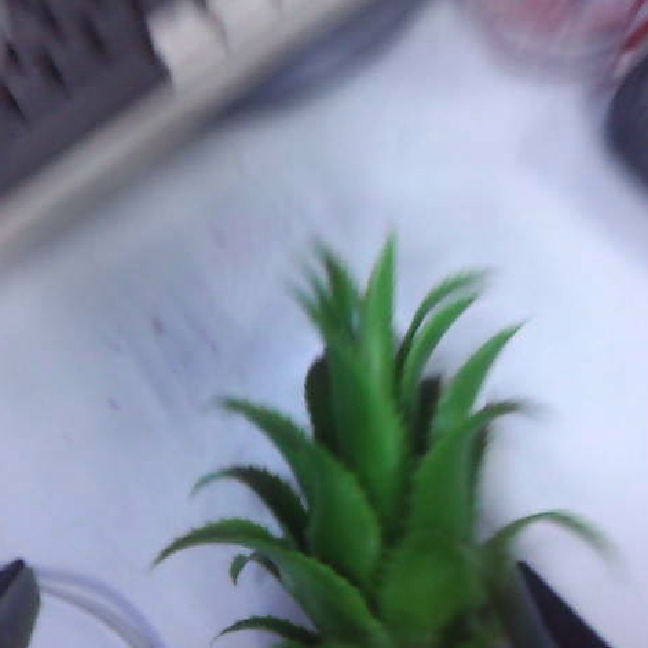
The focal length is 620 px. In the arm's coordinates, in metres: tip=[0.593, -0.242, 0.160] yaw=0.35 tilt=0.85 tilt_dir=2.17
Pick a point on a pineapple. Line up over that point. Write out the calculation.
Pineapple: pixel (379, 552)
Going straight down, the gripper lands at: (343, 554)
Gap right in the picture ~ 0.007 m
Gap up in the picture ~ 0.001 m
Picture right, in the arm's axes = (cos(yaw), sin(yaw)) = (cos(0.35), sin(0.35)) = (0.939, 0.343)
Picture up, in the arm's axes = (-sin(yaw), cos(yaw)) = (-0.343, 0.939)
Move = gap right * picture right + gap up * picture up = 0.007 * (0.939, 0.343) + 0.001 * (-0.343, 0.939) = (0.006, 0.003) m
Target = tip + move = (0.593, -0.242) + (0.006, 0.003) = (0.599, -0.239) m
Distance to move = sqrt(0.006**2 + 0.003**2) = 0.007 m
Lined up before moving (within 0.02 m)? 0.007 < 0.02, so yes
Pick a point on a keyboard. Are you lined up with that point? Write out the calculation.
Keyboard: pixel (106, 76)
Going straight down, the gripper lands at: (343, 554)
Gap right in the picture ~ -0.097 m
Gap up in the picture ~ 0.161 m
Picture right, in the arm's axes = (cos(yaw), sin(yaw)) = (cos(0.35), sin(0.35)) = (0.939, 0.343)
Picture up, in the arm's axes = (-sin(yaw), cos(yaw)) = (-0.343, 0.939)
Move = gap right * picture right + gap up * picture up = -0.097 * (0.939, 0.343) + 0.161 * (-0.343, 0.939) = (-0.146, 0.118) m
Target = tip + move = (0.593, -0.242) + (-0.146, 0.118) = (0.447, -0.124) m
Distance to move = sqrt((-0.146)**2 + 0.118**2) = 0.188 m
Lined up (within 0.02 m)? 0.188 >= 0.02, so no
